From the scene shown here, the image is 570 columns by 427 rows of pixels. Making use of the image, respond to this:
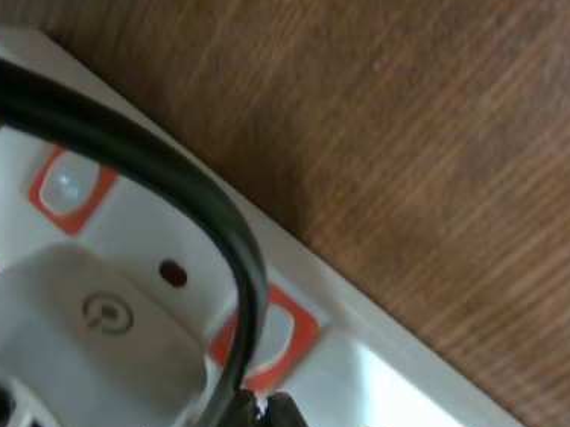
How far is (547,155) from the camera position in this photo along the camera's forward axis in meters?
0.097

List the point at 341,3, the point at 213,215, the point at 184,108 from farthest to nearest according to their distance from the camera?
the point at 184,108 > the point at 341,3 > the point at 213,215

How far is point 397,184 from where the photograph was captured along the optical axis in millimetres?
110

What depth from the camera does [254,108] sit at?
0.116 metres

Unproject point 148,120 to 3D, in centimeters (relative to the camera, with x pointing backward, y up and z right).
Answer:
(-12.6, 2.4, -3.5)

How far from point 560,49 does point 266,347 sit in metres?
0.081

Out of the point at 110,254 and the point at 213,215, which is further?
the point at 110,254

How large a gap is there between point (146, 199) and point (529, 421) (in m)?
0.102

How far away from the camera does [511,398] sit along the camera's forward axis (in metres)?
0.115

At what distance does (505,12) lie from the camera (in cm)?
9.3

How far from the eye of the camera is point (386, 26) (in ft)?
0.330

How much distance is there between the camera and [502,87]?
0.097 m

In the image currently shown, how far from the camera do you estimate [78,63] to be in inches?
5.06

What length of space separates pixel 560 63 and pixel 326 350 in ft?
0.232

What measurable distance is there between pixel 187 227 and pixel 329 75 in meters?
0.045

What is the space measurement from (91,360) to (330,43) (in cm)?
7.9

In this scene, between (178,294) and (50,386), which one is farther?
(178,294)

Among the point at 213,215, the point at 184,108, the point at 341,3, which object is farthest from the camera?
the point at 184,108

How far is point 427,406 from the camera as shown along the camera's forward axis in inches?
3.96

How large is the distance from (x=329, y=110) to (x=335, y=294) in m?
0.041

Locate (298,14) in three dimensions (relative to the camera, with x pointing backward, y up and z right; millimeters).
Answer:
(-106, 42, 3)

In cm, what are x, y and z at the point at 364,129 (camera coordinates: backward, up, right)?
(-10.9, 1.8, 1.7)
